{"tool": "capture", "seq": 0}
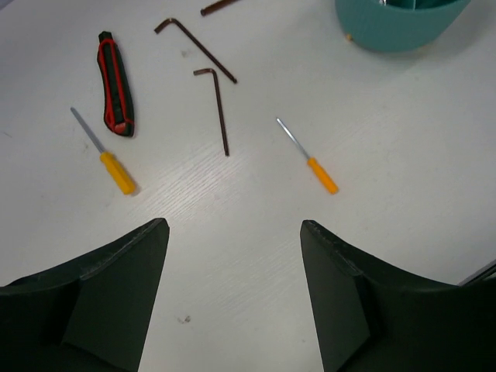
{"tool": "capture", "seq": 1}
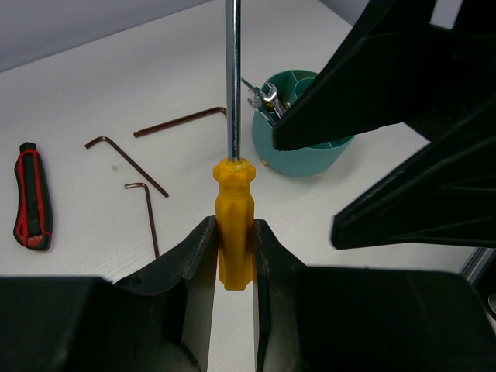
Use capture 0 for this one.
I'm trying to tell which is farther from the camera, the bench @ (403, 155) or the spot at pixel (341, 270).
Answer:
bench @ (403, 155)
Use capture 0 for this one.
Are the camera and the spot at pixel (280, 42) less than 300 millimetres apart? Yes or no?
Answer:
No.
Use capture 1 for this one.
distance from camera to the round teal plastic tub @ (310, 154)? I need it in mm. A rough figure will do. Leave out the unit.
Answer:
403
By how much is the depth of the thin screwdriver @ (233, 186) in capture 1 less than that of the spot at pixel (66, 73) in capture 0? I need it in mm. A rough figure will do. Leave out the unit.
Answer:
325
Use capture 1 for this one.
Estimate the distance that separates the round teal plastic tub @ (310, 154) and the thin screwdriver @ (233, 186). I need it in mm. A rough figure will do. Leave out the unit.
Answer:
301
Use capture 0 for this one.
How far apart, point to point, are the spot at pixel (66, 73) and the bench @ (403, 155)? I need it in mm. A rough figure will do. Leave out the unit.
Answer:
480
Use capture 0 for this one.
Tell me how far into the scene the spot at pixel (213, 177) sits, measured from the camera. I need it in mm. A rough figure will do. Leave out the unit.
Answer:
394
